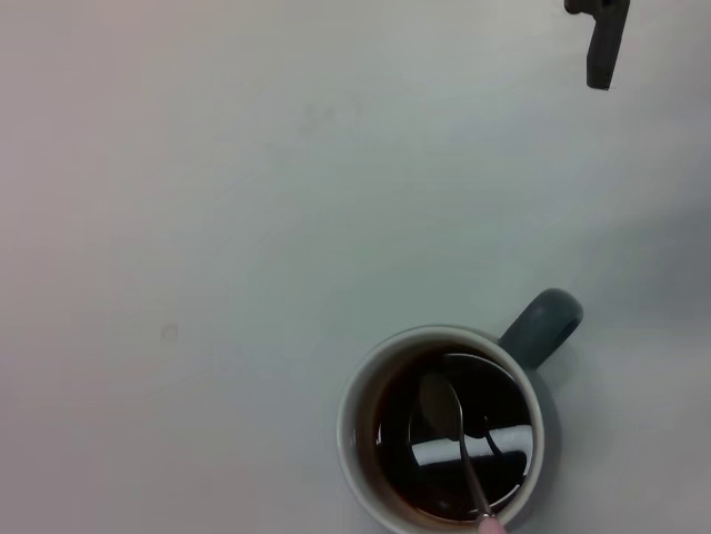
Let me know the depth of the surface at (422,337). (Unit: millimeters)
Close to 268 millimeters.
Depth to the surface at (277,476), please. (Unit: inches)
It's about 14.0 inches away.
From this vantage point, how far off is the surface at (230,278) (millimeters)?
It's 390 millimeters away.
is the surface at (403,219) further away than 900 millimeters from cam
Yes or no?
No.
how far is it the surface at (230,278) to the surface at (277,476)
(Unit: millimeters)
approx 113 millimeters
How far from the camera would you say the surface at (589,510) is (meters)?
0.311 meters.
